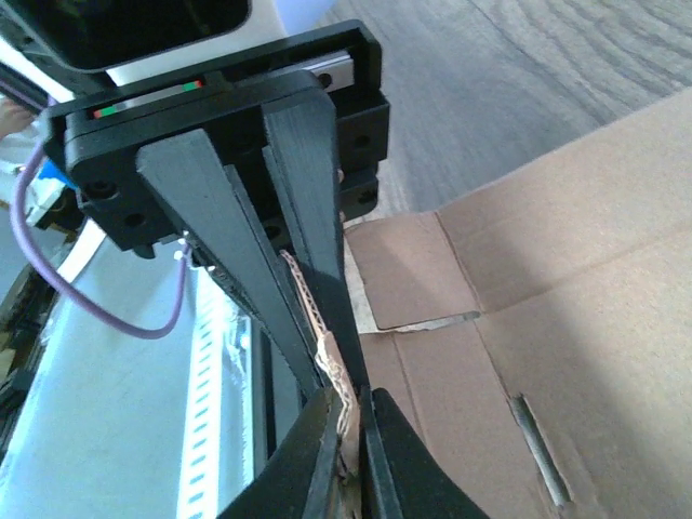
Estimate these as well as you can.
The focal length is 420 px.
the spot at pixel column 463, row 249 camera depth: 8.6 in
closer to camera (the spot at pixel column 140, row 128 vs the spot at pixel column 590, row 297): the spot at pixel column 140, row 128
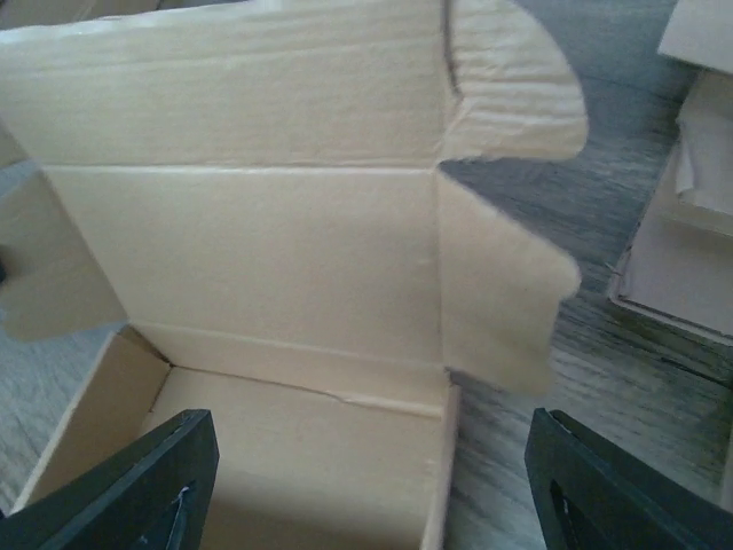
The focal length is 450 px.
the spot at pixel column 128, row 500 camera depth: 2.6 in
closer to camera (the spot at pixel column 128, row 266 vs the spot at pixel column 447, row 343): the spot at pixel column 447, row 343
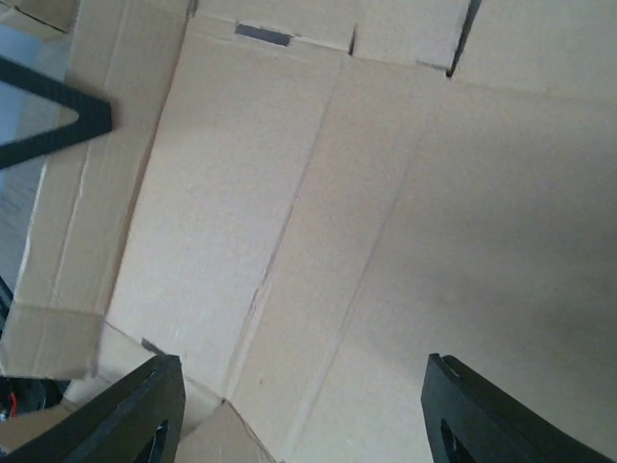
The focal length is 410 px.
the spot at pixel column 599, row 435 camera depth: 4.5 in
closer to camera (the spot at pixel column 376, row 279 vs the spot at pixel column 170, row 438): the spot at pixel column 170, row 438
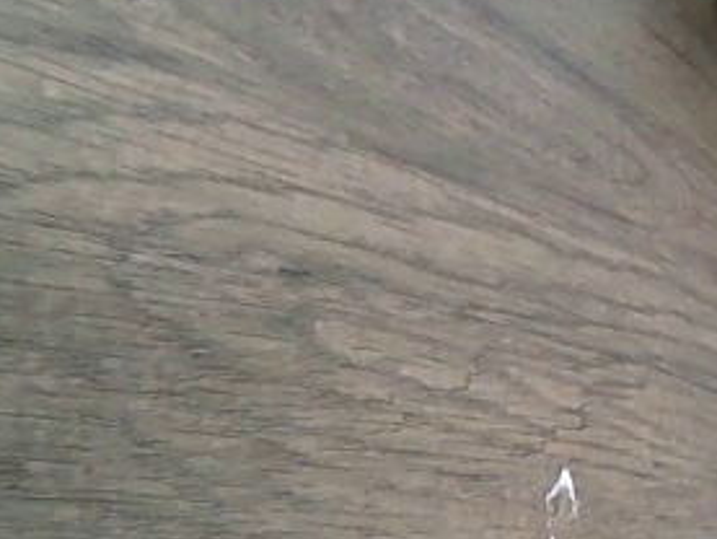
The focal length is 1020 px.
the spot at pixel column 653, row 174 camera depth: 13.6 in
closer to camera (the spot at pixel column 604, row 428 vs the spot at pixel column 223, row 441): the spot at pixel column 223, row 441
